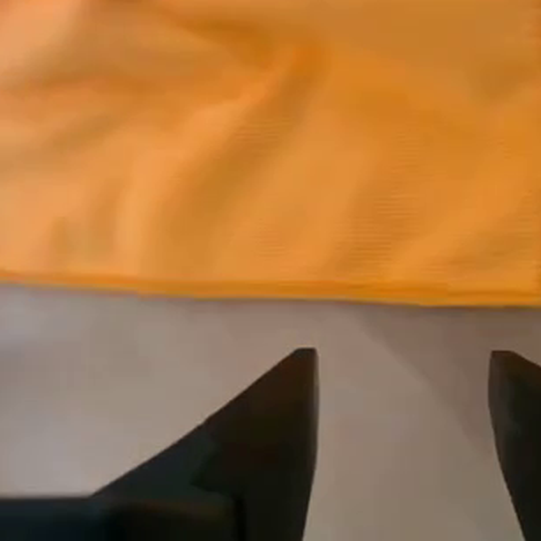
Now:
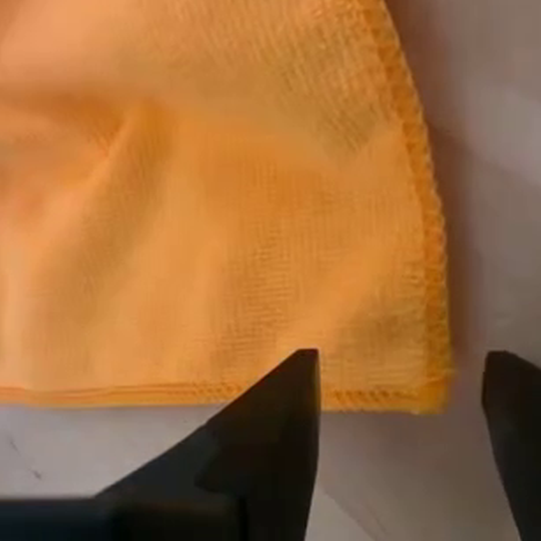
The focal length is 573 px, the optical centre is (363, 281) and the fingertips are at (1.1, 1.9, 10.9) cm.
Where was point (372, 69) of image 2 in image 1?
[534, 34]
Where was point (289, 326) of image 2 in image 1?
[416, 244]
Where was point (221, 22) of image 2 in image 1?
out of view
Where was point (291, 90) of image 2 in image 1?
[457, 43]
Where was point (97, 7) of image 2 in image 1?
out of view
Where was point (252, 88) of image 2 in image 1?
[423, 37]
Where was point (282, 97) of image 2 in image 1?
[447, 48]
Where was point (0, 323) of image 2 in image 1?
[119, 219]
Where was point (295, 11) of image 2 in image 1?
out of view
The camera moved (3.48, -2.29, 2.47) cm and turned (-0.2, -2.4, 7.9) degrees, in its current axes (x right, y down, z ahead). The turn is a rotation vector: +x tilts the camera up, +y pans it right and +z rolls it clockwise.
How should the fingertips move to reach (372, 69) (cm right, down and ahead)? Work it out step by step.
Same point in image 1: (534, 34)
Lens distortion: small
With the camera's turn undone = (534, 34) rotated by (0.2, 2.4, -7.9) degrees = (524, 5)
Shift in x = 524 - 372 = 152 px
Pixels from centre = 524 - 363 = 161 px
Depth = (focal length * move right - pixels from centre * move ahead) / shift = (573 * 3.48 - 161 * 2.47) / 152 = (1994.04 - 397.67) / 152 = 1596.37 / 152 = 10.5 cm
Right of the camera = (x - centre x) * depth / focal length = (372 - 363) * 10.5 / 573 = 0.2 cm
Down from the camera = (y - centre y) * depth / focal length = (69 - 281) * 10.5 / 573 = -3.9 cm
Offset = (right, down, depth) - fingertips = (0.2, -3.9, 10.5) - (1.1, 1.9, 10.9) = (-0.9, -5.8, -0.4) cm
Between the fingers? no
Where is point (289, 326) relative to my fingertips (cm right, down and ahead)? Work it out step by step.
Same point in image 1: (416, 244)
Lens distortion: small
With the camera's turn undone = (416, 244) rotated by (0.2, 2.4, -7.9) degrees = (434, 233)
Shift in x = 434 - 289 = 145 px
Pixels from centre = 434 - 363 = 71 px
Depth = (focal length * move right - pixels from centre * move ahead) / shift = (573 * 3.48 - 71 * 2.47) / 145 = (1994.04 - 175.37) / 145 = 1818.67 / 145 = 12.5 cm
Right of the camera = (x - centre x) * depth / focal length = (289 - 363) * 12.5 / 573 = -1.6 cm
Down from the camera = (y - centre y) * depth / focal length = (326 - 281) * 12.5 / 573 = 1.0 cm
Offset = (right, down, depth) - fingertips = (-1.6, 1.0, 12.5) - (1.1, 1.9, 10.9) = (-2.7, -0.9, 1.6) cm
Between the fingers? no
